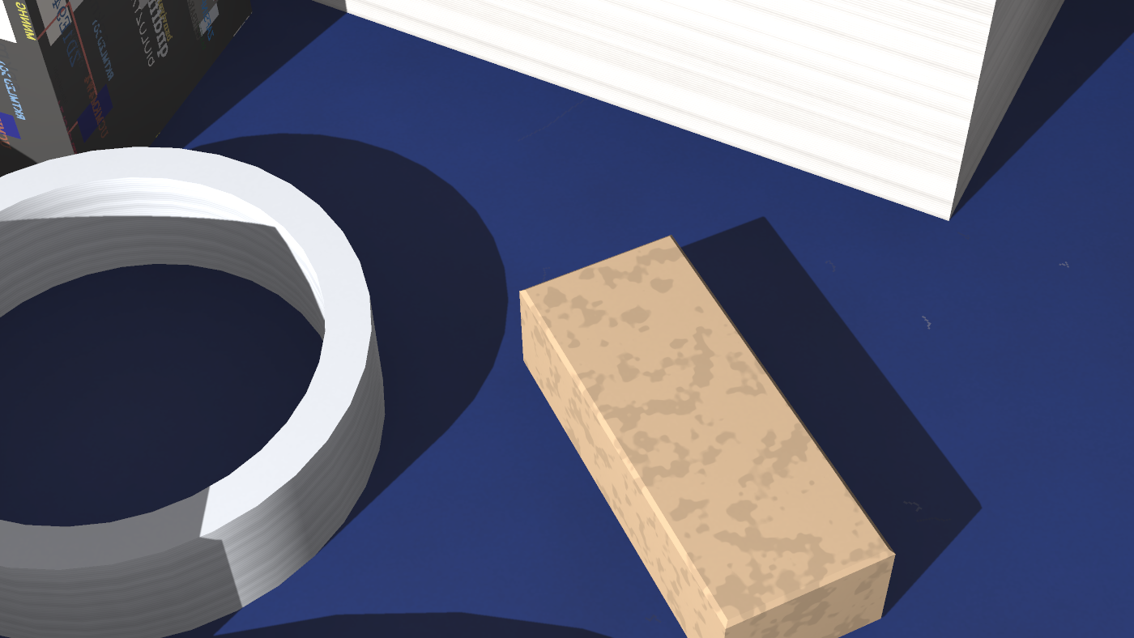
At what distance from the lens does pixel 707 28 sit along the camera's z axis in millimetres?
347

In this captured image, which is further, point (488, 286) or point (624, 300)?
point (488, 286)

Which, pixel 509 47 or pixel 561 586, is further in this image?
pixel 509 47

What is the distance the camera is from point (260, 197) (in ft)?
1.074

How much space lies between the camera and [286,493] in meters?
0.289

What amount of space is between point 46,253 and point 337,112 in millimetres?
69

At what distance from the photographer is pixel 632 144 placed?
0.368 m

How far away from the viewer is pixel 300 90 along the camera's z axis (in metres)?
0.380

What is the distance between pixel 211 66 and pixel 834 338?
0.482 feet

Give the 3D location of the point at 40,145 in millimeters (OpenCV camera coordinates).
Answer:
(-101, -33, 345)

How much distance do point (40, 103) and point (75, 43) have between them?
13 millimetres

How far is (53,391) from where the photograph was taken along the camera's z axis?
33.0cm

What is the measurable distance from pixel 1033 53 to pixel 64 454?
0.211m

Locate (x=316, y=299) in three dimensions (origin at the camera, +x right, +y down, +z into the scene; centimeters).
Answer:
(-4.5, -0.3, 32.6)

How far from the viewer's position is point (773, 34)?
0.340 m

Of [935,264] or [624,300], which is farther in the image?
[935,264]

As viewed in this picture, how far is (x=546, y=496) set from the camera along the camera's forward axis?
1.029ft
